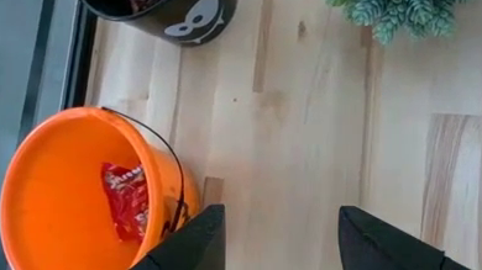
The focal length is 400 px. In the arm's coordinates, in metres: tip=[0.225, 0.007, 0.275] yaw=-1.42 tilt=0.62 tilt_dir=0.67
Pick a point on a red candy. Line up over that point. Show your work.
Red candy: pixel (124, 180)
Where the gripper would land: (363, 224)
Offset right in the picture ≈ -0.232 m
Offset up in the picture ≈ 0.045 m
Picture right, in the arm's axes = (cos(yaw), sin(yaw)) = (cos(-1.42), sin(-1.42)) = (0.150, -0.989)
Picture up, in the arm's axes = (-sin(yaw), cos(yaw)) = (0.989, 0.150)
Move = offset right × picture right + offset up × picture up = -0.232 × (0.150, -0.989) + 0.045 × (0.989, 0.150) = (0.010, 0.236) m
Goal = tip + move = (0.225, 0.007) + (0.010, 0.236) = (0.235, 0.243) m
Length of the move = √(0.010² + 0.236²) = 0.236 m
Lined up before the move (within 0.02 m)? 0.236 ≥ 0.02, so no
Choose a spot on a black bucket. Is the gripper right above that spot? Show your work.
Black bucket: pixel (189, 15)
Where the gripper would land: (363, 224)
Offset right in the picture ≈ -0.146 m
Offset up in the picture ≈ 0.200 m
Picture right, in the arm's axes = (cos(yaw), sin(yaw)) = (cos(-1.42), sin(-1.42)) = (0.150, -0.989)
Picture up, in the arm's axes = (-sin(yaw), cos(yaw)) = (0.989, 0.150)
Move = offset right × picture right + offset up × picture up = -0.146 × (0.150, -0.989) + 0.200 × (0.989, 0.150) = (0.176, 0.174) m
Goal = tip + move = (0.225, 0.007) + (0.176, 0.174) = (0.401, 0.181) m
Length of the move = √(0.176² + 0.174²) = 0.247 m
Lined up (within 0.02 m)? 0.247 ≥ 0.02, so no
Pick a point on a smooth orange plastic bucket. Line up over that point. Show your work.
Smooth orange plastic bucket: pixel (66, 252)
Where the gripper would land: (363, 224)
Offset right in the picture ≈ -0.268 m
Offset up in the picture ≈ -0.026 m
Picture right, in the arm's axes = (cos(yaw), sin(yaw)) = (cos(-1.42), sin(-1.42)) = (0.150, -0.989)
Picture up, in the arm's axes = (-sin(yaw), cos(yaw)) = (0.989, 0.150)
Move = offset right × picture right + offset up × picture up = -0.268 × (0.150, -0.989) + (-0.026) × (0.989, 0.150) = (-0.066, 0.261) m
Goal = tip + move = (0.225, 0.007) + (-0.066, 0.261) = (0.159, 0.268) m
Length of the move = √((-0.066)² + 0.261²) = 0.269 m
Lined up before the move (within 0.02 m)? 0.269 ≥ 0.02, so no
